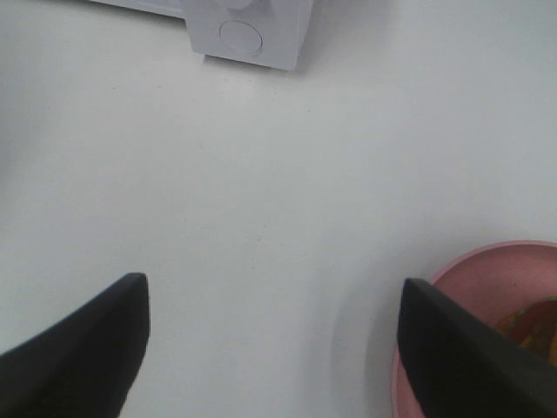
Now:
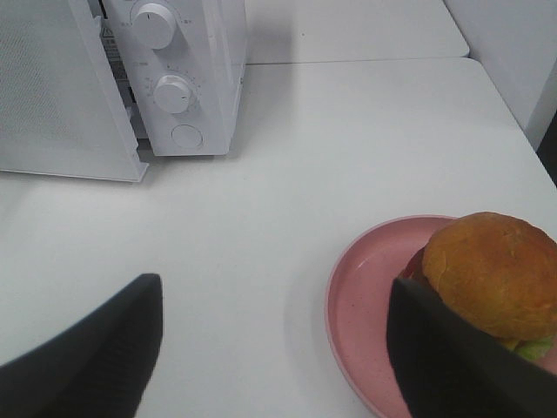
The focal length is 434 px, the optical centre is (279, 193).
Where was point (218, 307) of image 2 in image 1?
[254, 305]
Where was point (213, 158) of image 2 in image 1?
[270, 69]
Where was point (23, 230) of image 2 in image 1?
[15, 132]
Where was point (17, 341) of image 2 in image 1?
[4, 297]
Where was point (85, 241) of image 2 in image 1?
[93, 168]
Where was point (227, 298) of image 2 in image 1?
[266, 294]
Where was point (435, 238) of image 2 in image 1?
out of view
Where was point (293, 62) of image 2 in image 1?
out of view
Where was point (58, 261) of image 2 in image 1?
[58, 191]
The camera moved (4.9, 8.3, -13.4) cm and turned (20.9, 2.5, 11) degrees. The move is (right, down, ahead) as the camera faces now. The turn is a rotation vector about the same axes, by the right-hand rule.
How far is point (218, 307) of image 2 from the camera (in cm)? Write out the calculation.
In image 1: (254, 305)
Lens distortion: small
With the camera's turn undone = (254, 305) rotated by (-20.9, -2.5, -11) degrees = (272, 506)
Shift in y = 506 - 307 = 199 px
Pixels from centre = 506 - 193 = 313 px
Depth = (focal length · move down - pixels from centre · move ahead) / shift = (434 · 8.3 - 313 · (-13.4)) / 199 = (3602.2 - (-4194.2)) / 199 = 7796.4 / 199 = 39.2 cm
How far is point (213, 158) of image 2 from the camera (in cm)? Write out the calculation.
In image 1: (270, 69)
Lens distortion: small
With the camera's turn undone = (270, 69) rotated by (-20.9, -2.5, -11) degrees = (244, 235)
Shift in y = 235 - 158 = 77 px
Pixels from centre = 235 - 193 = 42 px
Depth = (focal length · move down - pixels from centre · move ahead) / shift = (434 · 8.3 - 42 · (-13.4)) / 77 = (3602.2 - (-562.8)) / 77 = 4165 / 77 = 54.1 cm
